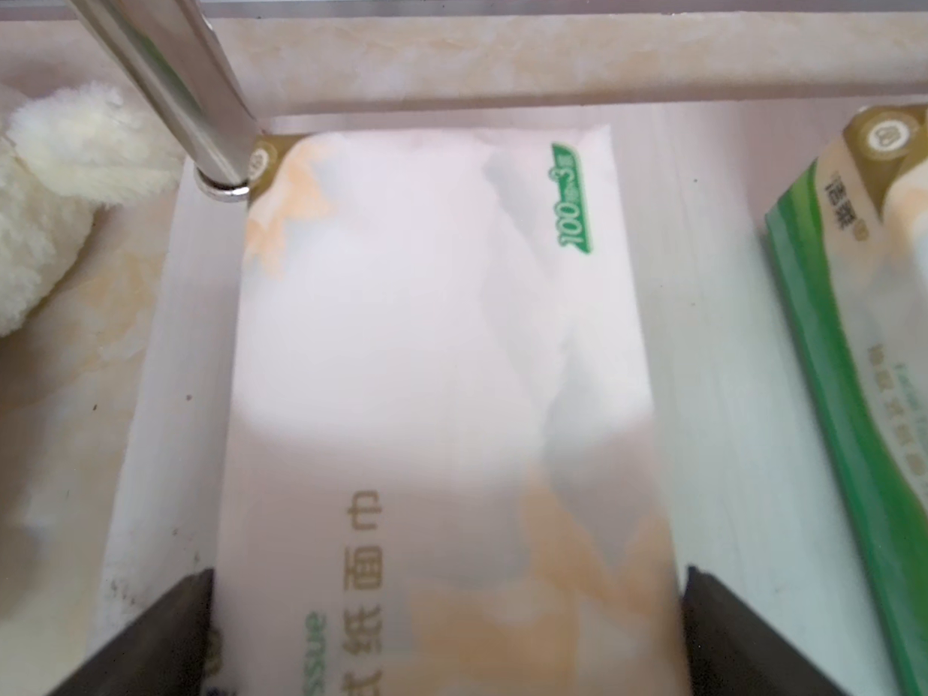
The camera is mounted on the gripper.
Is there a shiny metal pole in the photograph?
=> Yes, there is.
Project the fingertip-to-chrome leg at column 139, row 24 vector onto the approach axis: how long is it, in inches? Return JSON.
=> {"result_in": 3.1}
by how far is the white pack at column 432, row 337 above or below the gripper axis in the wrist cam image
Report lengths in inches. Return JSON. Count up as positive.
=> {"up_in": 1.6}
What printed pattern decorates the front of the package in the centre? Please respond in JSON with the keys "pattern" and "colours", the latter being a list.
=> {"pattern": "leaf-like or petal-like shapes", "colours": ["pale orange", "grey"]}
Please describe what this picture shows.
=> The picture shows a pale package of tissues lying on a white surface near a shiny metal pole, with part of a similar green-sided package on the right, a fluffy cream-coloured object on the left, and dark gripper fingers at the lower edge.
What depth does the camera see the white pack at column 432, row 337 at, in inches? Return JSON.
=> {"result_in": 3.9}
